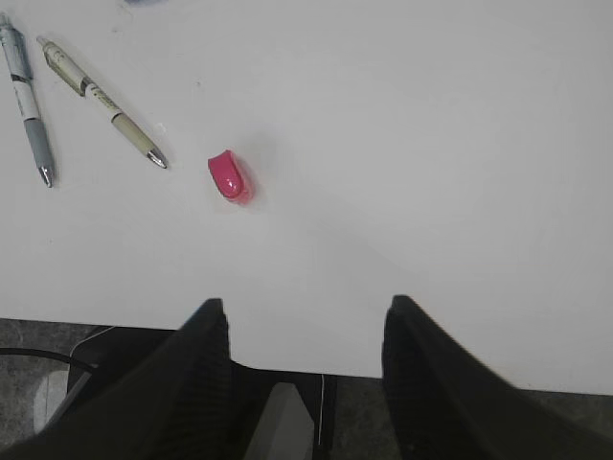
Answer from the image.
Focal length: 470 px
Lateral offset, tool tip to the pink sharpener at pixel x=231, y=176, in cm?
4.7 cm left, more or less.
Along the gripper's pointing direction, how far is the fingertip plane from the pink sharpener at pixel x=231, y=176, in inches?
I'd say 8.4 in.
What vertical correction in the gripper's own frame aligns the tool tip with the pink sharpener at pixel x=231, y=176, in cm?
Go 4.1 cm down.
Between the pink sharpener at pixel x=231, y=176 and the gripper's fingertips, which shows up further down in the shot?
The gripper's fingertips are further down in the shot.
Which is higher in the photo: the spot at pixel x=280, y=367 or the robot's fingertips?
In the photo, the robot's fingertips appear higher than the spot at pixel x=280, y=367.
